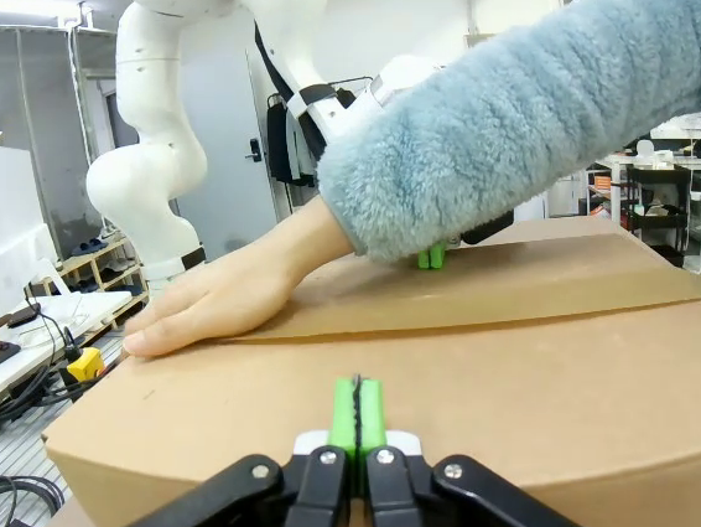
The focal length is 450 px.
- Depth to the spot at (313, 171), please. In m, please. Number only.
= 3.87
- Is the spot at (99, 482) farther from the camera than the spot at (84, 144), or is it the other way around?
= spot at (84, 144)
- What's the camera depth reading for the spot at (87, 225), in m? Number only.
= 3.02
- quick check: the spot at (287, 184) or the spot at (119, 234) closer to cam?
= spot at (119, 234)
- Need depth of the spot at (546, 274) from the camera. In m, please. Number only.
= 0.27
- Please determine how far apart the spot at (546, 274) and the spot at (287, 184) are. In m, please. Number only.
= 3.79
